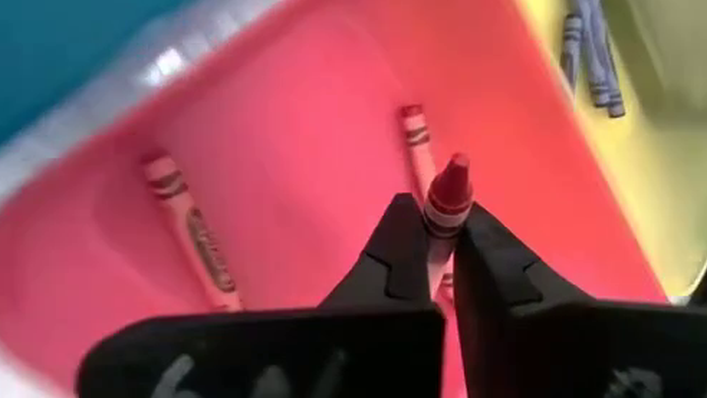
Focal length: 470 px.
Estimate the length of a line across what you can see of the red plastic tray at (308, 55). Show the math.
Real size ≈ 16.2 cm
Opposite edges: (13, 352), (565, 93)
Size in pixels = sqrt((565 - 13)^2 + (352 - 93)^2) = 610 px
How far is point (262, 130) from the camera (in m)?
0.15
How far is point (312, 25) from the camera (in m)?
0.15
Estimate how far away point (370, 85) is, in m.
0.17
